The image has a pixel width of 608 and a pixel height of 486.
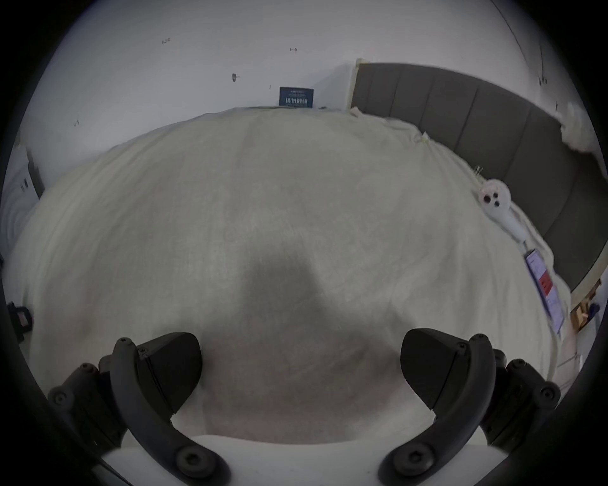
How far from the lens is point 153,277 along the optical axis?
0.095 metres

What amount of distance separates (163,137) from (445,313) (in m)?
0.620

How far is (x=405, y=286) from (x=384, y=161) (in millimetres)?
207

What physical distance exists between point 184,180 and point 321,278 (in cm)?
18.8

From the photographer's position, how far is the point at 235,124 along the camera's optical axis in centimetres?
35.4

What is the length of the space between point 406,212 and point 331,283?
11.8cm

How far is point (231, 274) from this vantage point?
10.6 centimetres

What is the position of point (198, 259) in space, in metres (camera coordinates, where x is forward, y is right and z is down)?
(0.109, -0.073, 0.011)

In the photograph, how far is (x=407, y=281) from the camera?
0.113 metres

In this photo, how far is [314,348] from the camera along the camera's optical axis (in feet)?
0.273

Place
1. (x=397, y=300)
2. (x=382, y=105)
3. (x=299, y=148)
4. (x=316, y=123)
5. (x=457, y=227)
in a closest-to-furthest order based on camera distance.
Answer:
1. (x=397, y=300)
2. (x=457, y=227)
3. (x=299, y=148)
4. (x=316, y=123)
5. (x=382, y=105)

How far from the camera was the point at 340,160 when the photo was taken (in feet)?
0.731

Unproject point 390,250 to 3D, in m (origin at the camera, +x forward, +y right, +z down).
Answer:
(0.130, 0.067, 0.005)

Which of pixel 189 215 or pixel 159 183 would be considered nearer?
pixel 189 215

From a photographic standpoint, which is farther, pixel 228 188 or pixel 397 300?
pixel 228 188

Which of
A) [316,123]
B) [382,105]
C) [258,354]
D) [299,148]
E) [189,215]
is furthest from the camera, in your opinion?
[382,105]

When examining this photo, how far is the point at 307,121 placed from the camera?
386mm

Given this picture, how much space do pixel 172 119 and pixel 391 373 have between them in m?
1.082

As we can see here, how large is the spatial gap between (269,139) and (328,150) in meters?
0.102

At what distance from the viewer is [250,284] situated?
10.3 cm

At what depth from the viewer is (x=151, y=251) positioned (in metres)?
0.107

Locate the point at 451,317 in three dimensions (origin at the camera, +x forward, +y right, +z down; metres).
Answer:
(0.094, 0.106, 0.053)

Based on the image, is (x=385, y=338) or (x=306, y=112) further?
(x=306, y=112)
